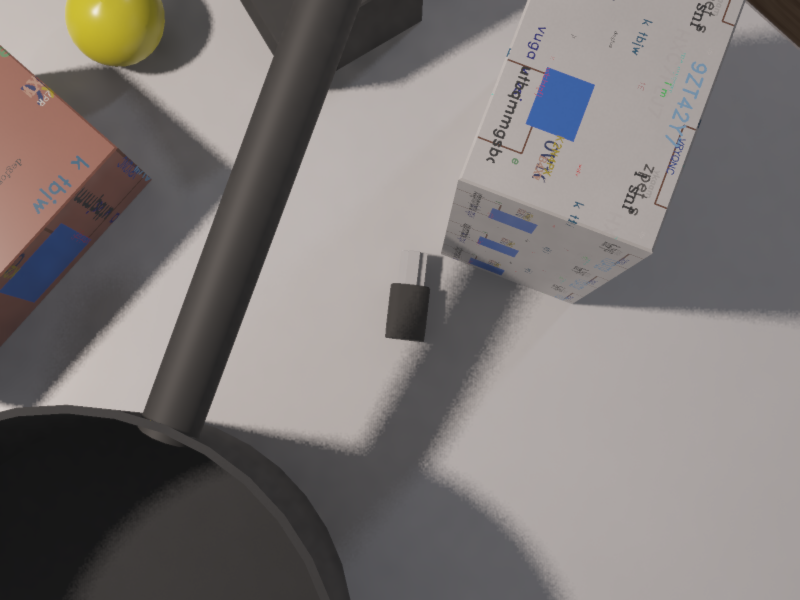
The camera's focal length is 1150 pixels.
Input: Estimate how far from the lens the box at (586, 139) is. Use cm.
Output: 35.1
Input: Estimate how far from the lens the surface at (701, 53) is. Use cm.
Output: 35.3
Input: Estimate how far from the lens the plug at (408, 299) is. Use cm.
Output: 50.4
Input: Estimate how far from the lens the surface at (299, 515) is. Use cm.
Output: 43.6
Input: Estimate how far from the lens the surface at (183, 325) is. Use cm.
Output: 39.6
